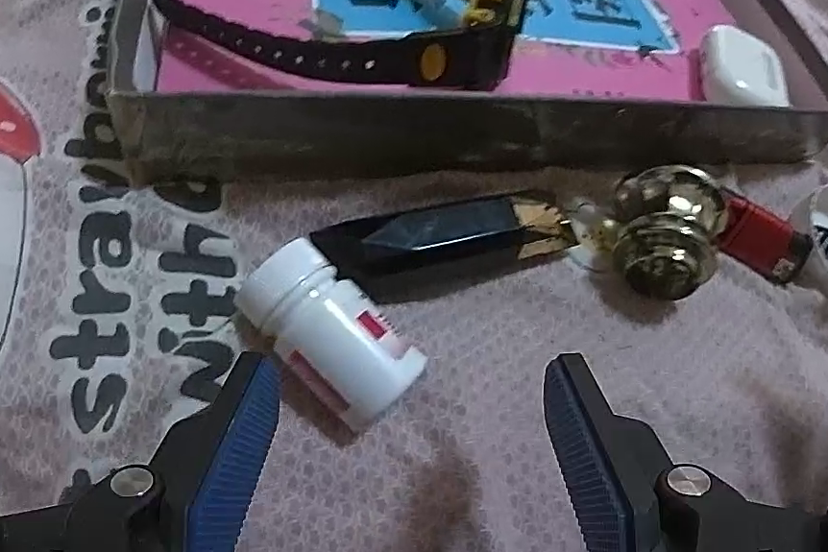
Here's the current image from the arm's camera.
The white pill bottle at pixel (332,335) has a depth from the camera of 13.7 cm.
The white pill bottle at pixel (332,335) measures 2.6 cm across.
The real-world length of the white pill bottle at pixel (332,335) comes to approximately 4.6 cm.
